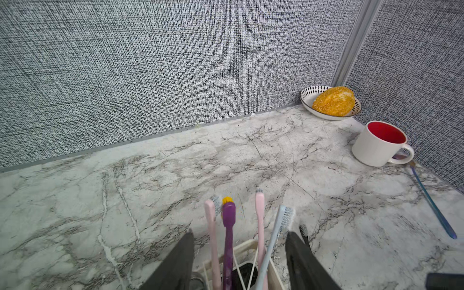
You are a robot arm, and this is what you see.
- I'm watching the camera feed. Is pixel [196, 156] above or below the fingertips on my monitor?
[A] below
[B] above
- [B] above
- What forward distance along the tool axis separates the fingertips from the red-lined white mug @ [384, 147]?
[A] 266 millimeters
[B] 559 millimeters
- [A] 266 millimeters
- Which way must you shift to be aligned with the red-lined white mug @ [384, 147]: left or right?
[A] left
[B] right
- [B] right
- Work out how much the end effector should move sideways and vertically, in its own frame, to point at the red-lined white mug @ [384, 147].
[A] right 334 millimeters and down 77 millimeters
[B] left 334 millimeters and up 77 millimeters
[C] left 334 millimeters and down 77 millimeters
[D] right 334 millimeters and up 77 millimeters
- [A] right 334 millimeters and down 77 millimeters
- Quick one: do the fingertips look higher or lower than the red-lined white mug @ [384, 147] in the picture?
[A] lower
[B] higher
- [A] lower
